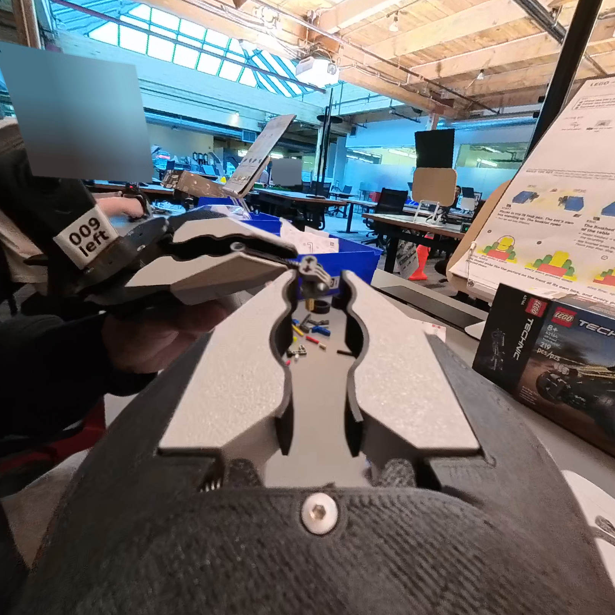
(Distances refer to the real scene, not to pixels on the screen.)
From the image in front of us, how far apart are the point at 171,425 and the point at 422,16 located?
6.426 metres

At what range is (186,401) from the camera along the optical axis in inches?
2.92

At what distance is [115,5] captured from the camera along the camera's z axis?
4769mm

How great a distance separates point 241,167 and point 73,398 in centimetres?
148.2

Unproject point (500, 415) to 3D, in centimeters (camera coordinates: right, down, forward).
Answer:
(4.4, 2.5, 6.8)

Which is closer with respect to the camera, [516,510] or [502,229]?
[516,510]

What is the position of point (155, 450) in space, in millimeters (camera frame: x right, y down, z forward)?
(-31, 29, 65)

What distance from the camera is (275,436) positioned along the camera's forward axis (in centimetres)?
7.3

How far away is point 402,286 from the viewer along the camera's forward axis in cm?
83.6

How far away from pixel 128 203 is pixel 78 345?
1.058 meters

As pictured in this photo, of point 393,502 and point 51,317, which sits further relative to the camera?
point 51,317

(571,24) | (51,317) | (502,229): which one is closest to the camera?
(51,317)

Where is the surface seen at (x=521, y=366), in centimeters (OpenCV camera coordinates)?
(27.9, 7.7, 38.6)

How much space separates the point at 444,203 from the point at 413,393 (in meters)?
2.239

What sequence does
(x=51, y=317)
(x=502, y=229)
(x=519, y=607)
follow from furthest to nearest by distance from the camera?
(x=502, y=229), (x=51, y=317), (x=519, y=607)

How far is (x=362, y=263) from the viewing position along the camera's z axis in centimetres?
71.6

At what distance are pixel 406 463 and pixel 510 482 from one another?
0.064ft

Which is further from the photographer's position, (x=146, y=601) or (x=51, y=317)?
(x=51, y=317)

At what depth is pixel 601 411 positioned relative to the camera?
12.62 inches

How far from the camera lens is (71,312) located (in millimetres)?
1088

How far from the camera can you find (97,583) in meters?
0.045

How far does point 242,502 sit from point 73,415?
11.80 inches

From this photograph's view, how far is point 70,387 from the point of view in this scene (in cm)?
26.1
